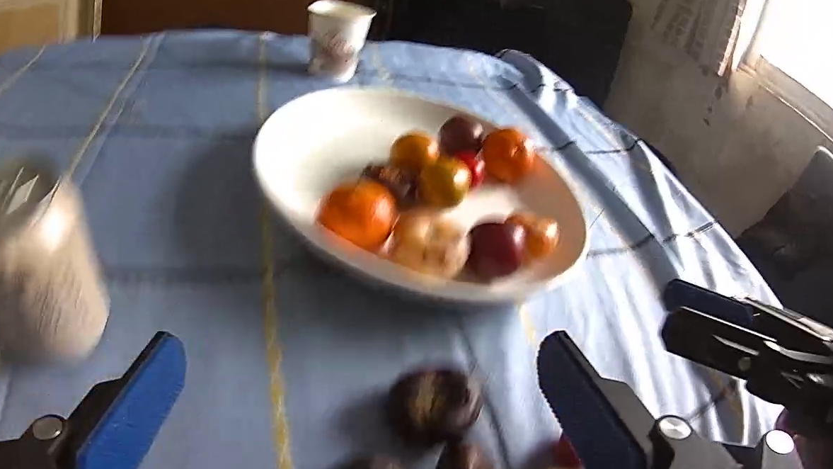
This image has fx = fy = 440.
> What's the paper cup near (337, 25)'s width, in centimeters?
Approximately 6.5 centimeters.
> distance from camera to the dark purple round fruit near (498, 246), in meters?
Looks like 0.253 meters.
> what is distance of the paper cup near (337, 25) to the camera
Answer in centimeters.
That's 45.2 centimeters.
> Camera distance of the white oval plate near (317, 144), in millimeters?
Looks like 352 millimeters.
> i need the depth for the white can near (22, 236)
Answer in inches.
5.2 inches.
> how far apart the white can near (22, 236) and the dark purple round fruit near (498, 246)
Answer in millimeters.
I get 247 millimeters.
